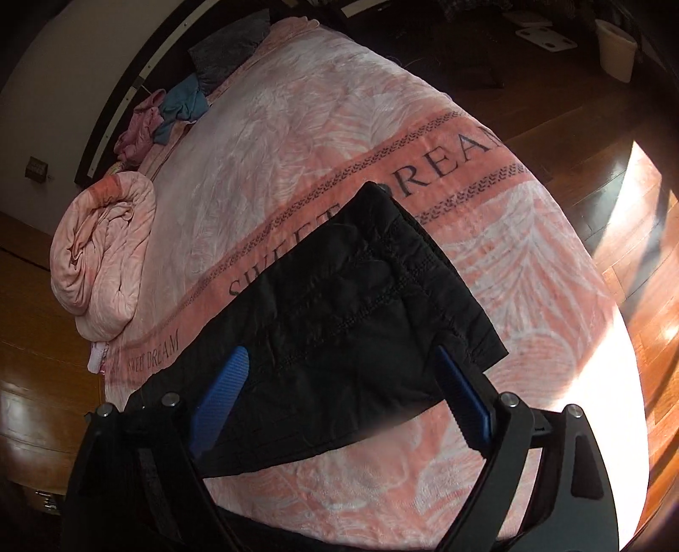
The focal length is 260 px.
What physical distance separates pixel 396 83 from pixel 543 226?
0.30 meters

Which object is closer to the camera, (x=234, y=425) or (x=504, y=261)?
(x=504, y=261)

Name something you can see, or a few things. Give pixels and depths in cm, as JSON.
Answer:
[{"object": "leg cuff", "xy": [395, 272], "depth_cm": 20.5}]

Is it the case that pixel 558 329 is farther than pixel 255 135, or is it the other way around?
pixel 255 135

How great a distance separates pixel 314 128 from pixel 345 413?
0.38 metres

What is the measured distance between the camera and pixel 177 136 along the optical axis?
2.912ft

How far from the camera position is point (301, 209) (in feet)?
1.00

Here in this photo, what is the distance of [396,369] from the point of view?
188 millimetres

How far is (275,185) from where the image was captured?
34.6cm

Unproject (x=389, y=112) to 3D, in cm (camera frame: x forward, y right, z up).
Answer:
(29.2, 6.5, 22.0)

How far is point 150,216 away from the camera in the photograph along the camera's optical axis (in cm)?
70.2

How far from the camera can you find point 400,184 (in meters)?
0.25

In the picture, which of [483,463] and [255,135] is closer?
[483,463]

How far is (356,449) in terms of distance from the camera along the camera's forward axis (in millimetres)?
188

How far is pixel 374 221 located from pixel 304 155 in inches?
7.31

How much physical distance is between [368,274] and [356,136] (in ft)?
0.66

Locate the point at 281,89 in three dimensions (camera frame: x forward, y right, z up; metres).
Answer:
(0.471, -0.136, 0.432)

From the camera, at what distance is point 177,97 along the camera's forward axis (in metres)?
0.82
